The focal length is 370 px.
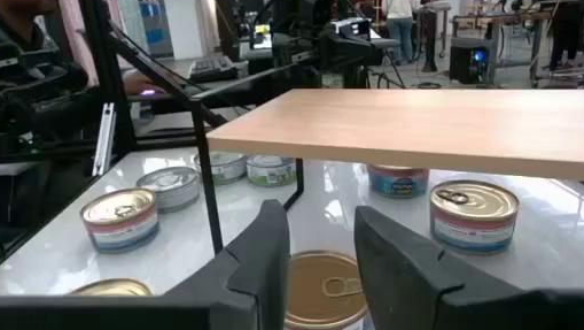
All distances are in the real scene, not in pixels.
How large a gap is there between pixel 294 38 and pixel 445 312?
550 mm

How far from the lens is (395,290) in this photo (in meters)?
0.07

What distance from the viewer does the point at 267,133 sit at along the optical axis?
12.14 inches

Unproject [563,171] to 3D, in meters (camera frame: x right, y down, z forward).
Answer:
(0.155, 0.004, 0.211)

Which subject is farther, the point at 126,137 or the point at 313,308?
the point at 126,137

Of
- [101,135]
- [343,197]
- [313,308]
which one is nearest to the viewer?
[313,308]

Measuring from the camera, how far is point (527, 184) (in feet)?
1.67

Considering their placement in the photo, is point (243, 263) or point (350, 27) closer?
point (243, 263)

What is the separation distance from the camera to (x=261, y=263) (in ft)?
0.23

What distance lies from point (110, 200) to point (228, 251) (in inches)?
17.60

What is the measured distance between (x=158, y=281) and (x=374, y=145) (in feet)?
0.87

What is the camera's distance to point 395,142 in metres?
0.27

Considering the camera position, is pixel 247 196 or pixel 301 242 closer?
pixel 301 242

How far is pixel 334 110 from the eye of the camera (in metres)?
0.36

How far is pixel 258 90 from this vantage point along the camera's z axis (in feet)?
3.45

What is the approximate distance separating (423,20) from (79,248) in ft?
12.16

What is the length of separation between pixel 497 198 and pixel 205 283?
1.267ft

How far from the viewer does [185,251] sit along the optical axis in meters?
0.43

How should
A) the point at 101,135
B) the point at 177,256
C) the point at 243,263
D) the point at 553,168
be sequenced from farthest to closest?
the point at 101,135 > the point at 177,256 > the point at 553,168 > the point at 243,263

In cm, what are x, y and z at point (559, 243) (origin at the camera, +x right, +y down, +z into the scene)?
(27.1, 7.9, 37.8)

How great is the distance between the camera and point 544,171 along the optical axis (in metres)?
0.22

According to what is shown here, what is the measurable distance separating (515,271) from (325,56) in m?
0.37

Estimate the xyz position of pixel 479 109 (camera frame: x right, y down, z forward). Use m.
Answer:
(0.161, -0.047, 0.318)
